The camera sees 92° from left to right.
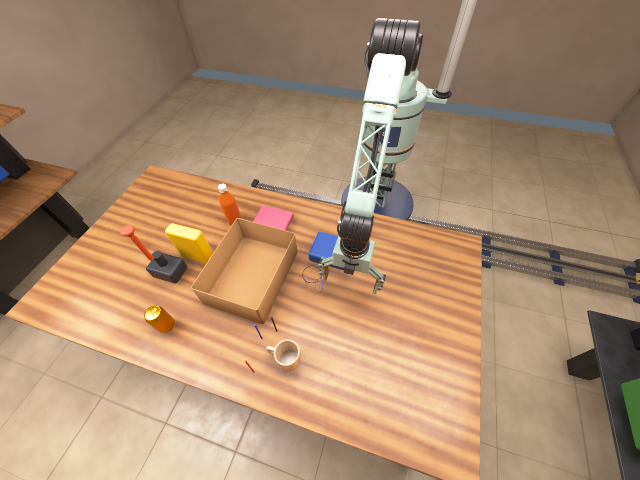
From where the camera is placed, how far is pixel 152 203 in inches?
58.60

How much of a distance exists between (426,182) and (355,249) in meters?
1.881

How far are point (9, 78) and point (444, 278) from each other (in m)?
3.093

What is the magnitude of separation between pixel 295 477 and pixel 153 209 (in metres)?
1.426

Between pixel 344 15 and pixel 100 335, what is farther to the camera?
pixel 344 15

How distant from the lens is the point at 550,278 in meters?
1.995

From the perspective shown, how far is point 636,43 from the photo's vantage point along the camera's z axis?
2.496m

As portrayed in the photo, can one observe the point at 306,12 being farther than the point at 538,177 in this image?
Yes

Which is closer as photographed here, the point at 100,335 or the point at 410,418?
the point at 410,418

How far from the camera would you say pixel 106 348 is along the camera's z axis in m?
1.074

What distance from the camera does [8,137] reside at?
7.248ft

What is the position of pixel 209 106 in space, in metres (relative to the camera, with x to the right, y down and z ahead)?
(-1.213, -1.466, 3.363)

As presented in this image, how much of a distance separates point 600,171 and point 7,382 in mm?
4435

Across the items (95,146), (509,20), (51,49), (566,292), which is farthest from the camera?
(95,146)

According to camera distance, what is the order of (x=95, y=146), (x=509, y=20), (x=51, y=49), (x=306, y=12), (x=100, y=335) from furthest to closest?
(x=306, y=12)
(x=95, y=146)
(x=509, y=20)
(x=51, y=49)
(x=100, y=335)

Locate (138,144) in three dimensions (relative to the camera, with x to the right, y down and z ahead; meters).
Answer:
(-1.768, -0.930, 2.983)

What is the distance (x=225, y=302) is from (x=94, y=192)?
90.64 inches

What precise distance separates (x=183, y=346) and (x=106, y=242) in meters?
0.653

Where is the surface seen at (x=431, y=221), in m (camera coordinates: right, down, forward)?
(0.826, -0.137, 2.268)

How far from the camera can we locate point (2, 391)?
66.10 inches

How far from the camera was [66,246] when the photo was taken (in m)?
2.262

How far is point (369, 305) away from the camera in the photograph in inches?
45.10

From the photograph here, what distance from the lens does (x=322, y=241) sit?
4.131 feet
